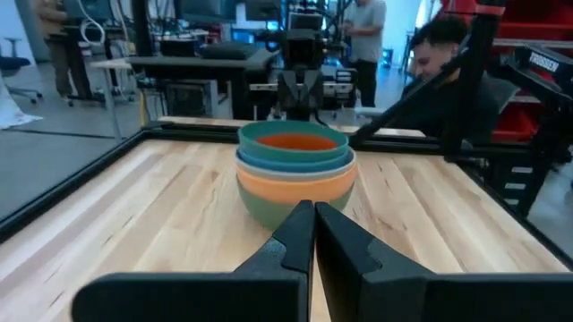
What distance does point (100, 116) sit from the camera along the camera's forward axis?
12.077ft

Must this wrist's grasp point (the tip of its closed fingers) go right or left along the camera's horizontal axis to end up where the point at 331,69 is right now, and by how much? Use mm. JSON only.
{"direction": "right", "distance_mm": 64}

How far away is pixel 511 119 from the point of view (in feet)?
6.863

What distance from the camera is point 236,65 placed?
938 mm

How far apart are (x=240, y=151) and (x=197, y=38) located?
85.0cm

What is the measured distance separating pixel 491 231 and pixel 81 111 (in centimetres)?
471.9

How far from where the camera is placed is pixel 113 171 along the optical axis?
0.550m

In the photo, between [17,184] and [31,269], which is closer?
[31,269]

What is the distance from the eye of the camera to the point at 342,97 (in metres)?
0.496

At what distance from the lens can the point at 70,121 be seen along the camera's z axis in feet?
11.474

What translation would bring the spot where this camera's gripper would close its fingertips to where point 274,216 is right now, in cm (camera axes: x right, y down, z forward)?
(-2.8, 4.7, 25.9)

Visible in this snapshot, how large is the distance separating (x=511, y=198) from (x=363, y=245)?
83.1 cm

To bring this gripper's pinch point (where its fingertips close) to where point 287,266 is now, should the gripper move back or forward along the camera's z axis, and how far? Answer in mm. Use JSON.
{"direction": "back", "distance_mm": 50}

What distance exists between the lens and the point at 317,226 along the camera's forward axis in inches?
3.48

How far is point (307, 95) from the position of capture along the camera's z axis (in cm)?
43.2

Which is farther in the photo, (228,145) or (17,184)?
(17,184)

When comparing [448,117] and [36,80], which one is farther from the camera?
[36,80]

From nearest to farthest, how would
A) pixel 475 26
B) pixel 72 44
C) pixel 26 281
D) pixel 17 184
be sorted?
pixel 26 281, pixel 475 26, pixel 17 184, pixel 72 44

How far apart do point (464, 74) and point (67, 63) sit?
15.278 ft

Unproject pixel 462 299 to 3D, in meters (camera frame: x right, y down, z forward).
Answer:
(0.021, 0.017, 0.035)

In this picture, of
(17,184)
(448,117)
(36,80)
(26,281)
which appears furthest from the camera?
(36,80)

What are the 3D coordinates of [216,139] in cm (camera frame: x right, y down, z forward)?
(-17.5, -5.8, 70.1)

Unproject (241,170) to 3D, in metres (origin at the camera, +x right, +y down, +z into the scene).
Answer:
(-0.061, 0.008, 0.373)

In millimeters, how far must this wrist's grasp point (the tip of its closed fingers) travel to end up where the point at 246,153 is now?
265

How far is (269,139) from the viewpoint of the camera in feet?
1.482

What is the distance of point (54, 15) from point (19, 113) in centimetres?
123.8

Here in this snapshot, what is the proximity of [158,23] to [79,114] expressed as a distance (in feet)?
11.501
